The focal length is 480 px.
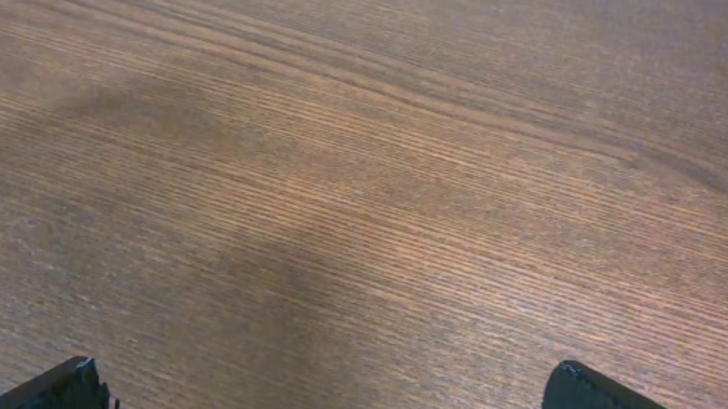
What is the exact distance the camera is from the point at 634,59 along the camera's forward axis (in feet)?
0.954

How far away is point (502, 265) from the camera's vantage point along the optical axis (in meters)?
0.211

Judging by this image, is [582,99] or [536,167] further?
[582,99]

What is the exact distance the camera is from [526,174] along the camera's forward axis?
0.780 feet

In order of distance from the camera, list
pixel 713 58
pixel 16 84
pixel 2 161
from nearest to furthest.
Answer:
pixel 2 161, pixel 16 84, pixel 713 58

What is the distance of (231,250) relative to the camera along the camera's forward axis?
19.7 centimetres

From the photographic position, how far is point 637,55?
0.293m

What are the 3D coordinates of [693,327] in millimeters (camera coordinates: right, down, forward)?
(136, 51, 209)

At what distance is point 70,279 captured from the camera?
0.182 m

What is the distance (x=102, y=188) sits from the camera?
0.203 m

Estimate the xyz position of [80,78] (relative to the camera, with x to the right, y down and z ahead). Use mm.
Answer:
(-144, -64, 232)

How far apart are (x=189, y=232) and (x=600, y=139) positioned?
208mm

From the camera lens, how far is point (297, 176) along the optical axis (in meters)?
0.220

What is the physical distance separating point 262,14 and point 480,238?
0.574 ft

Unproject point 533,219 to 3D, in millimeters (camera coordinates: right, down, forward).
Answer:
(77, 7, 225)

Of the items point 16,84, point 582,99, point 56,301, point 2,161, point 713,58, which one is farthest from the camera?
point 713,58

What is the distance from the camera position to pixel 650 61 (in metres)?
0.292

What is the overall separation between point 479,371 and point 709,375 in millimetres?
93

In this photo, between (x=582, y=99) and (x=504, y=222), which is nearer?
(x=504, y=222)

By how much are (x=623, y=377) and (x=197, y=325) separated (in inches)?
6.59

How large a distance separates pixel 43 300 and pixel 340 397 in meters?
0.121

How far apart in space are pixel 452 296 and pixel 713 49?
240 mm

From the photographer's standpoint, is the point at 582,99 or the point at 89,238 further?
the point at 582,99
